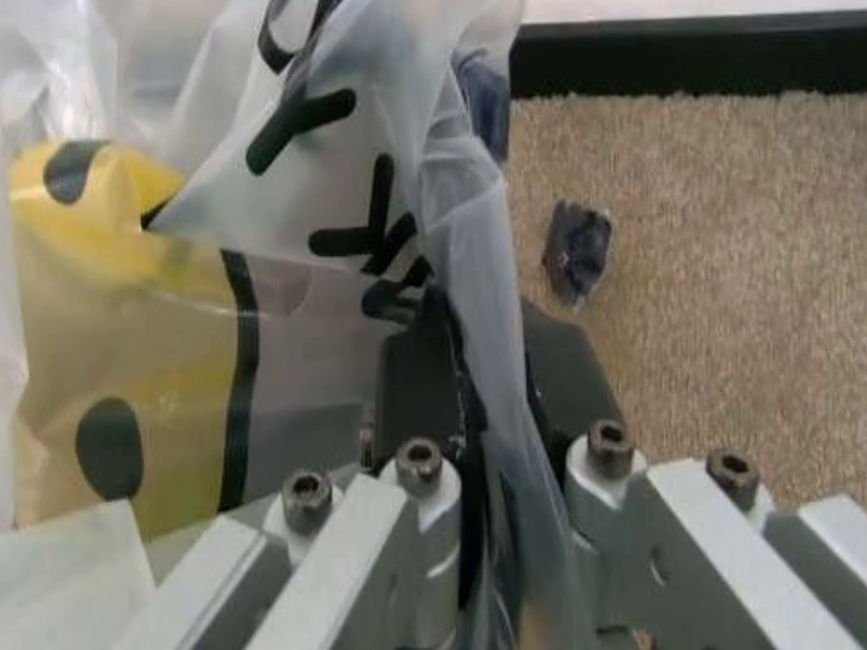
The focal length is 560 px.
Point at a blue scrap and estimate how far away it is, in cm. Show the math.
Pixel: (573, 251)
Edges: (544, 246), (605, 261)
Size in the image = sqrt((605 - 544)^2 + (261 - 246)^2) = 63 px
True size ≈ 4.3 cm
Distance = focal length * true size / size in the image = 560 * 4.3 / 63 = 38.2 cm
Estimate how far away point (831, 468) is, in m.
0.307
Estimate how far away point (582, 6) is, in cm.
38.2
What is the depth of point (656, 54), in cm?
39.3
